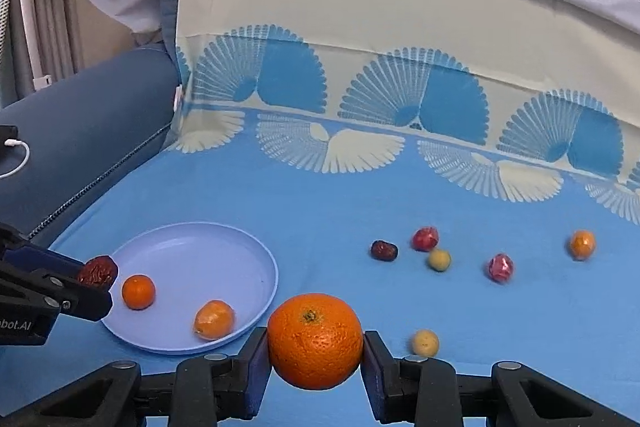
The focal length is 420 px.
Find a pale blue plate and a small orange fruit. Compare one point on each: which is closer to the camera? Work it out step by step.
Pale blue plate: at (196, 262), depth ≈ 47.0 cm
Small orange fruit: at (315, 336), depth ≈ 12.7 cm
Comparison: 12.7 < 47.0
Closer to the camera: small orange fruit
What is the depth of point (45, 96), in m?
0.53
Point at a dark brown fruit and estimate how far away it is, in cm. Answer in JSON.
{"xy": [381, 250], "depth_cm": 49.2}
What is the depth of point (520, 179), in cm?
66.4
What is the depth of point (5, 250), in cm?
17.8
